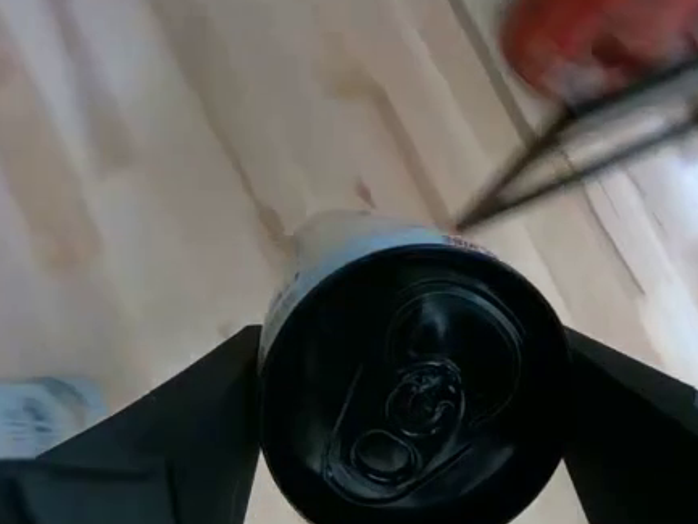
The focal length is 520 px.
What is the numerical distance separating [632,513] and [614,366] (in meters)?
0.021

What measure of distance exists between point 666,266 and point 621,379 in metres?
0.343

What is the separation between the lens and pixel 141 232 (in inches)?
13.88

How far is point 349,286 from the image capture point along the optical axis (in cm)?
8.5

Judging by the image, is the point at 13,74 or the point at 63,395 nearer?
the point at 63,395

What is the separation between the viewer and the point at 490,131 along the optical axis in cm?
37.7

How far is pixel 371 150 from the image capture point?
370mm

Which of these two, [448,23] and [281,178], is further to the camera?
[448,23]

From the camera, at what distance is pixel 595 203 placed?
37.0 cm

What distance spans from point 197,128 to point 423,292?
320 mm

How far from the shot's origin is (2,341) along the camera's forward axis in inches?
13.25

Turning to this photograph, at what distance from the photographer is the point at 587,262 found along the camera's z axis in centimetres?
36.3

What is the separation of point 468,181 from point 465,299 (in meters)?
0.297

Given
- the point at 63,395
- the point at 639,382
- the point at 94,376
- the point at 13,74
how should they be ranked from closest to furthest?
the point at 639,382
the point at 63,395
the point at 94,376
the point at 13,74

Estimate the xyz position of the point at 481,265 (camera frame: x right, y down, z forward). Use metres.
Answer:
(0.022, 0.000, 0.086)

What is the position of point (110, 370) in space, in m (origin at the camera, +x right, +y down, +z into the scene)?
(-0.151, 0.068, 0.336)

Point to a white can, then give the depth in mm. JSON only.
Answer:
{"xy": [410, 400], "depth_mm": 87}

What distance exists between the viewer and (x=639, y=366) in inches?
3.27
